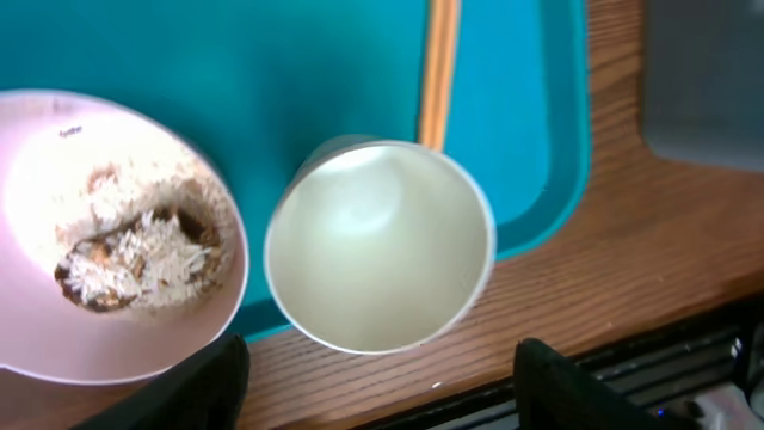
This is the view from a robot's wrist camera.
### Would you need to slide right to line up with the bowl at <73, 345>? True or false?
False.

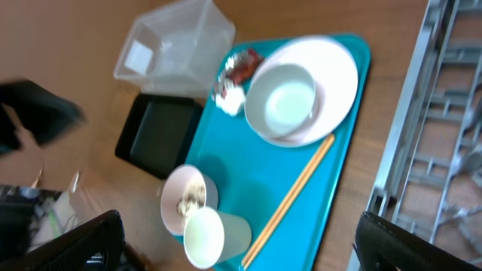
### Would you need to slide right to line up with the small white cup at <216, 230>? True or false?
False.

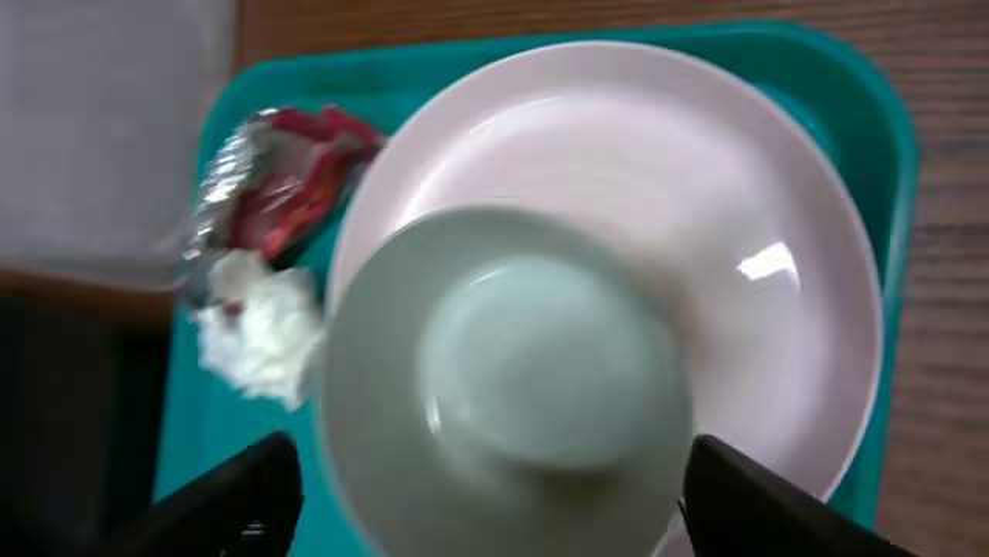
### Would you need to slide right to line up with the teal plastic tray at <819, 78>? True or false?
True.

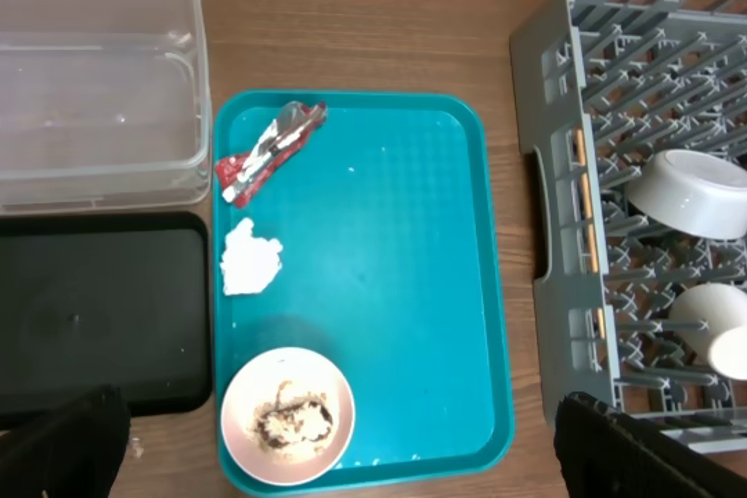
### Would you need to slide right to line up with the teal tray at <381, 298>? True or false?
True.

